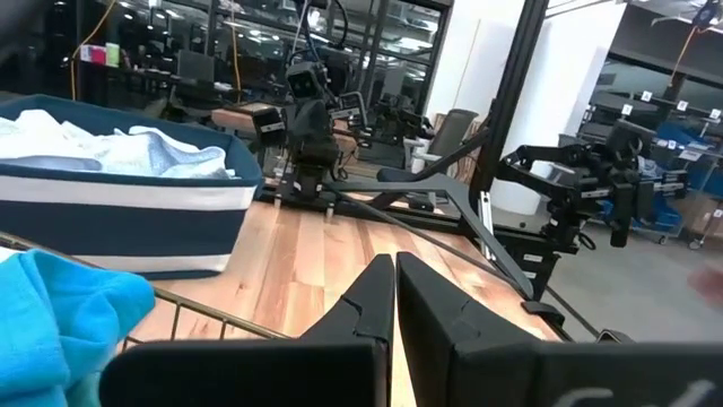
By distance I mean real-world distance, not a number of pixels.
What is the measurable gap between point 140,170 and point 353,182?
0.451 meters

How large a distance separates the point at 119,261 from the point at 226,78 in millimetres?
3819

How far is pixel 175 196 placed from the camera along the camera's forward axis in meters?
0.372

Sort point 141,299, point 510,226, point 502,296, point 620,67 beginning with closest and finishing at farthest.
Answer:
point 141,299 → point 502,296 → point 510,226 → point 620,67

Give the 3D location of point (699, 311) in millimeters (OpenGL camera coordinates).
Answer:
(2648, -820, -2860)

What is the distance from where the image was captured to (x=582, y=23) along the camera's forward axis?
3.744 meters

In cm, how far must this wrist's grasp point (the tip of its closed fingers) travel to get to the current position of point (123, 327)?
14.9

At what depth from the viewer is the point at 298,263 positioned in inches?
20.96

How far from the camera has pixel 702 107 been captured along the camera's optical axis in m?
4.236

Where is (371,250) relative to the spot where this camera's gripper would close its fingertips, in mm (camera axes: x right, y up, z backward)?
(2, -55, -523)

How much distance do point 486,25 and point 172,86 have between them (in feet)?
11.530

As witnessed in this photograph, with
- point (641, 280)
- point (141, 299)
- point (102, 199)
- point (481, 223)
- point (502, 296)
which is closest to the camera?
point (141, 299)

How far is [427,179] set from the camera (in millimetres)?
756

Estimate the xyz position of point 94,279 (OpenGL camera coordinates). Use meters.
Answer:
(-0.135, -0.036, -0.182)

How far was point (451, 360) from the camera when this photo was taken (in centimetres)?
6.1

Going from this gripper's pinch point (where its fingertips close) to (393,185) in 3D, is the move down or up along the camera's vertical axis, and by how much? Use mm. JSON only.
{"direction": "up", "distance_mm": 63}

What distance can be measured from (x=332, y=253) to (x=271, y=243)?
0.097 m

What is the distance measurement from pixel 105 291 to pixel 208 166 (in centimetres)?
25.7

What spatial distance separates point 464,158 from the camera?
788 millimetres

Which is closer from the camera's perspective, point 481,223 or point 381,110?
point 481,223

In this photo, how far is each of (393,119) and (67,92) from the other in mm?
3569

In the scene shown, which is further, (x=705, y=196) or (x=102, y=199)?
(x=705, y=196)

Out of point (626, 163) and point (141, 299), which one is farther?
point (626, 163)

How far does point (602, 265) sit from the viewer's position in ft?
11.211

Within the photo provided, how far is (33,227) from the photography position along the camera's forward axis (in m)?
0.334

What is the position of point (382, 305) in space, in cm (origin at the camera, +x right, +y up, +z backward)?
(0.4, -1.9, -7.2)

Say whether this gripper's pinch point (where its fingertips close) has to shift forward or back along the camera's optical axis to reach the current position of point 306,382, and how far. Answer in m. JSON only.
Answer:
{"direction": "back", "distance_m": 0.074}
